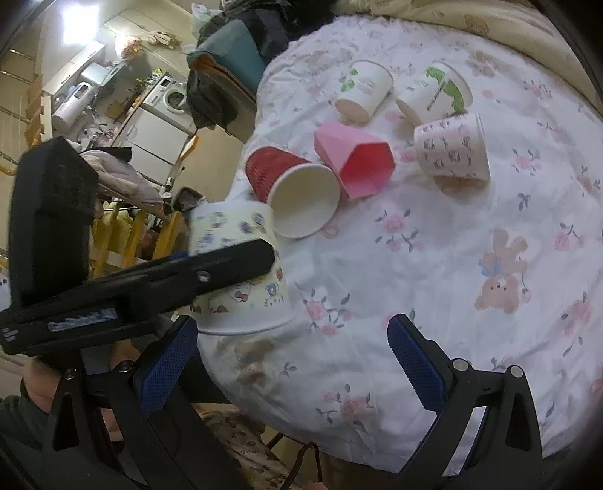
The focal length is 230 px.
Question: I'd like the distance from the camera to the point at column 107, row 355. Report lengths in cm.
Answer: 9.8

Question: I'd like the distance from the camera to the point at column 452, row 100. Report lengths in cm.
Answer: 16.9

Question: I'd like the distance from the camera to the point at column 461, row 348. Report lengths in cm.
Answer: 13.7

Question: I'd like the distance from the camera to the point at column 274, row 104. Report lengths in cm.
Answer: 39.3

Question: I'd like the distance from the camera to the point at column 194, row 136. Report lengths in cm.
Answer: 225.2

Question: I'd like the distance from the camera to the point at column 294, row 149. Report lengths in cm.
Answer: 32.5

